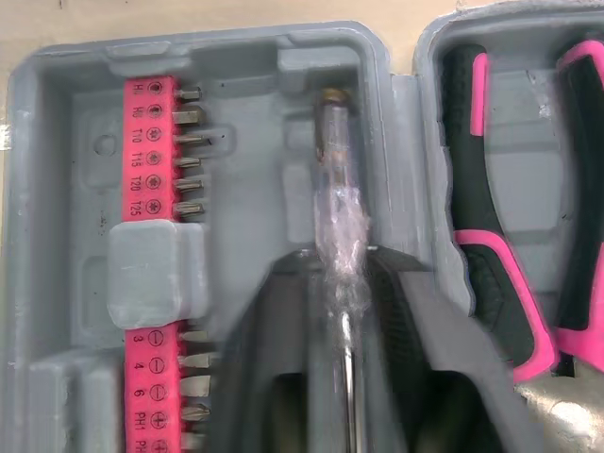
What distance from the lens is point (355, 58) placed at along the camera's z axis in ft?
0.383

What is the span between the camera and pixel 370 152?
111 mm

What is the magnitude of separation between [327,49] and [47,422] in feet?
0.461

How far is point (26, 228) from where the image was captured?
11.0cm

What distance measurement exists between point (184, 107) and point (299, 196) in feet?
0.157

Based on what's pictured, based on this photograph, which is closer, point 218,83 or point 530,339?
point 530,339

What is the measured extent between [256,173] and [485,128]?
3.02 inches

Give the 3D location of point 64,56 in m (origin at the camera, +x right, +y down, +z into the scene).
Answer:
(-0.075, -0.053, 0.115)

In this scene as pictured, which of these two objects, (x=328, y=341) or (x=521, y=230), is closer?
(x=328, y=341)

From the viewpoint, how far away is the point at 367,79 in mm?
114

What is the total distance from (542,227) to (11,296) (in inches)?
6.42

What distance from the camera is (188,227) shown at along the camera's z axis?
0.114 m

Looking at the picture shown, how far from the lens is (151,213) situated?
0.371 ft

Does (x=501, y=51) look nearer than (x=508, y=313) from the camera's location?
No

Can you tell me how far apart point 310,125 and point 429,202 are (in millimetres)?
46

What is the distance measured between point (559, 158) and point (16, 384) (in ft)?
0.589

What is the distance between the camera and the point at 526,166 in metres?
0.119

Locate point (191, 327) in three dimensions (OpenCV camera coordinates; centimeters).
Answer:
(-3.6, 3.2, 11.6)

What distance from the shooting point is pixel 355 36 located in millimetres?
114

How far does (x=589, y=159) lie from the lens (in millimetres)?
113

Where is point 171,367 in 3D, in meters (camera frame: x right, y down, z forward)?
(-0.039, 0.042, 0.109)
